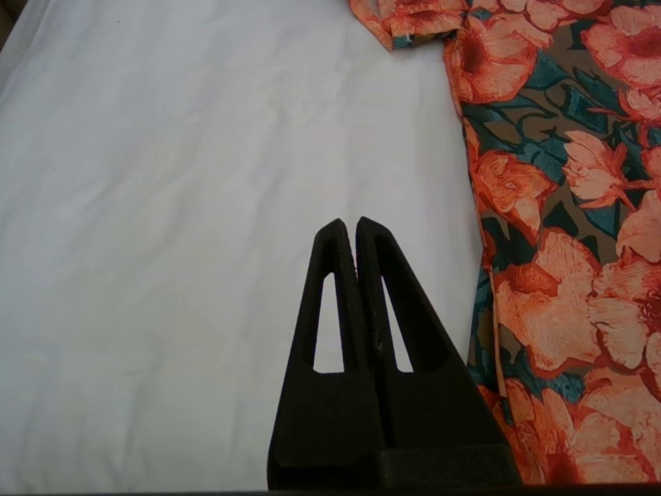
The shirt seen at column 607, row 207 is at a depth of 12.9 inches.
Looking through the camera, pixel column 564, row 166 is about 13.5 inches away.
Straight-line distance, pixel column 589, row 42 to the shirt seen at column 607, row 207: 7.8 inches.
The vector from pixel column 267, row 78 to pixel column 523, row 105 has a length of 8.6 inches.
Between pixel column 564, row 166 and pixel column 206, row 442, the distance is 12.4 inches.
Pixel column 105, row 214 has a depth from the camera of 13.9 inches.
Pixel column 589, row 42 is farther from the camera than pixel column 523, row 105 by 2.4 inches.
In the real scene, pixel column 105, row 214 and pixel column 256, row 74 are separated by 7.3 inches, point to point.
